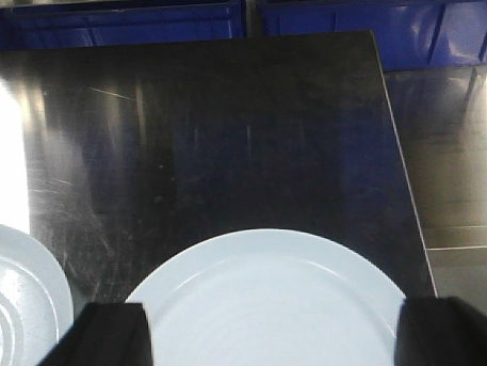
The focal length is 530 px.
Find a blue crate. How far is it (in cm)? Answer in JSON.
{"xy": [78, 25], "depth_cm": 93.3}
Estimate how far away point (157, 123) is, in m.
0.422
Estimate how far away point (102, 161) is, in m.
0.400
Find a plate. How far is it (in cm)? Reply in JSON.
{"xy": [275, 322], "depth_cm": 31.1}
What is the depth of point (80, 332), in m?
0.096
